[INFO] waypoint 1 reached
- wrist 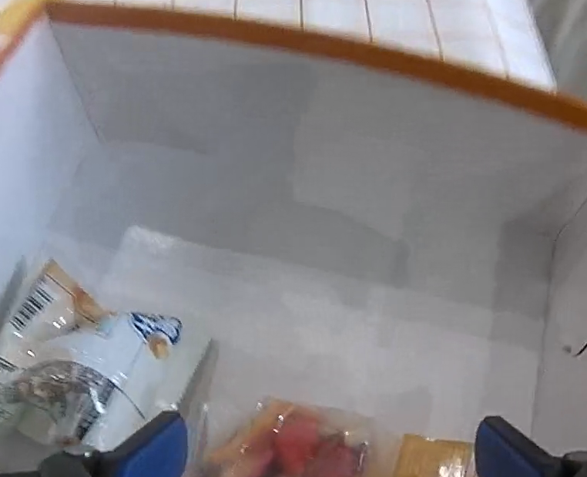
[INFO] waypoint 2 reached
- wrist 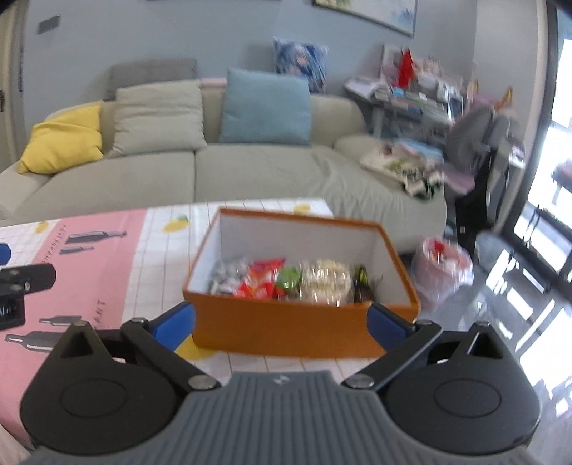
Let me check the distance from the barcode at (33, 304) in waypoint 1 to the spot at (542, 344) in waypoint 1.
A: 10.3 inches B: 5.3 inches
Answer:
A
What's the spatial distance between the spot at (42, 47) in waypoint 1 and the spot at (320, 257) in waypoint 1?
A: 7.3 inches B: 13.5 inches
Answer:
A
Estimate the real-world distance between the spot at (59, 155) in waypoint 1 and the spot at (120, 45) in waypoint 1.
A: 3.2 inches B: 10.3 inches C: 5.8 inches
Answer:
A
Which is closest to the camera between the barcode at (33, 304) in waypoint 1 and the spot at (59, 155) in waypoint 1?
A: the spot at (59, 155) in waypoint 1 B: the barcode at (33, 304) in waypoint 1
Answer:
B
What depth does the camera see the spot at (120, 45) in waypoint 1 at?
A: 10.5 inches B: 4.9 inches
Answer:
A
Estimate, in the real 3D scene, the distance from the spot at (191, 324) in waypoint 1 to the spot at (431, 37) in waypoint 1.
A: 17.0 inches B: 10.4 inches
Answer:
B
